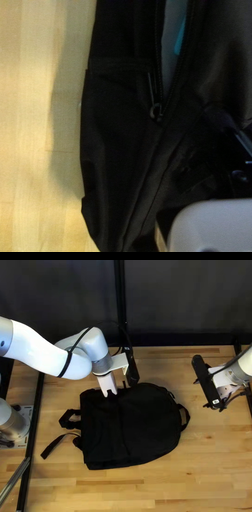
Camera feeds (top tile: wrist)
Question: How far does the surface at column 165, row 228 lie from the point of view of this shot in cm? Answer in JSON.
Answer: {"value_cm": 9.0}

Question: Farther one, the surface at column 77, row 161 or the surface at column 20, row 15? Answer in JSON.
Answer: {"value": "surface at column 77, row 161"}

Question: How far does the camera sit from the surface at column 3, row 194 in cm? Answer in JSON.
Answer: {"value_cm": 26.9}

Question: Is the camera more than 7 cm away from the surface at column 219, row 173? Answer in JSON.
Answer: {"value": true}

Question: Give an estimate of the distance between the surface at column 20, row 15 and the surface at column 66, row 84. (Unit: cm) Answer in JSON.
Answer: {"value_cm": 7.2}

